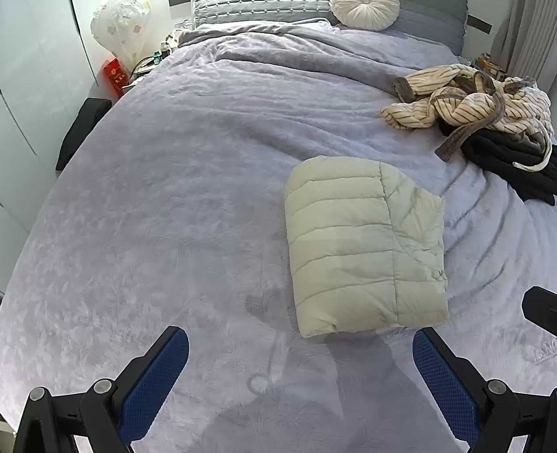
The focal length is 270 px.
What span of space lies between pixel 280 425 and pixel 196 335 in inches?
6.91

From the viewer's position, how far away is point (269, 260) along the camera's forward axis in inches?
16.98

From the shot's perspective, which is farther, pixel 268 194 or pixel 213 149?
pixel 213 149

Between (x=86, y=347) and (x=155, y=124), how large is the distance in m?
0.608

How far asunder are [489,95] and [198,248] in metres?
0.815

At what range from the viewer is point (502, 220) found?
1.422ft

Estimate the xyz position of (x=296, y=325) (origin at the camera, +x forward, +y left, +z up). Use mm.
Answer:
(364, -24, -138)

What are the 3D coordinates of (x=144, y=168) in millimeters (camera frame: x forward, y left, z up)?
(585, 321, 142)

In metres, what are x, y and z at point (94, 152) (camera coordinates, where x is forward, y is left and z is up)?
(0.650, 0.543, 0.231)

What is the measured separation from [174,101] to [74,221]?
49.6 centimetres

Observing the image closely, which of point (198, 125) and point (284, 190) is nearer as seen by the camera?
point (284, 190)

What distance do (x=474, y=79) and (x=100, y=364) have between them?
1.155 metres

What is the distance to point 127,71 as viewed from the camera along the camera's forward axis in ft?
4.600

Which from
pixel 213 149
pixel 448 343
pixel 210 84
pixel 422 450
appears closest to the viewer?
pixel 422 450

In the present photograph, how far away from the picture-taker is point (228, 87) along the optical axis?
0.822 meters

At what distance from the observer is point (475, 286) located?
35.2cm

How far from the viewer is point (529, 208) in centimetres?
48.0

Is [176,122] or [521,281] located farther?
[176,122]

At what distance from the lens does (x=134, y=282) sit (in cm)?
41.6

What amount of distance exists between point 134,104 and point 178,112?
9.32 inches

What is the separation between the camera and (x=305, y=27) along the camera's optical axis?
1010 mm

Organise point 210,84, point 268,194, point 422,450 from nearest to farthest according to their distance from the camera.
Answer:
1. point 422,450
2. point 268,194
3. point 210,84

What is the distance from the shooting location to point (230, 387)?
0.315m
